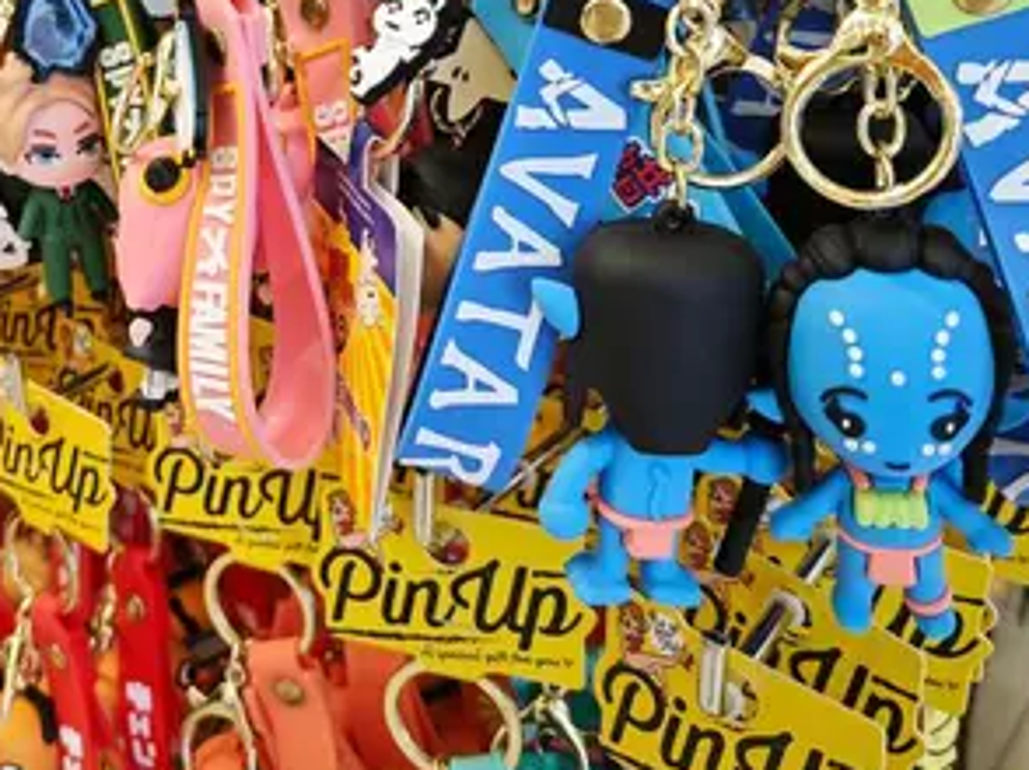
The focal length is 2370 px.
Between the green figurine at (54, 169) and the cartoon character figurine at (890, 407), which is at greater depth?
Answer: green figurine
Between pixel (911, 19) and pixel (733, 642), which is at greater depth?
Answer: pixel (733, 642)
camera to pixel (988, 113) distance pls
(in meters) Leave out the unit.
Answer: 0.378
Give me the depth of pixel (495, 404). (in meters) Leave out the unit.
Answer: 0.430
Work out how far the cartoon character figurine at (890, 407) is from the green figurine at (54, 169). (in meters) Leave out the unit.
Answer: 0.199
